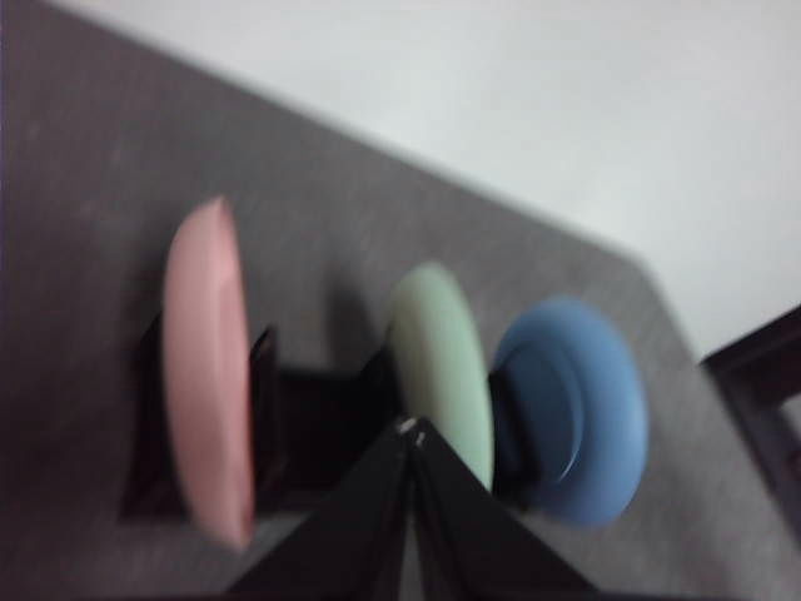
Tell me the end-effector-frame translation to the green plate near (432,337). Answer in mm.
In the gripper's own frame, the offset from the fingertips to the green plate near (432,337) is 13 mm to the right, 77 mm down and 224 mm forward.

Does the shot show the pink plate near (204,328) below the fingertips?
No.

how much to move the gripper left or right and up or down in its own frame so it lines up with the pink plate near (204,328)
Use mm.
The in-plane displacement from the gripper axis to the pink plate near (204,328) amounts to 90 mm to the left and 26 mm down.

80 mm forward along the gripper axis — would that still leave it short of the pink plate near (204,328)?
yes

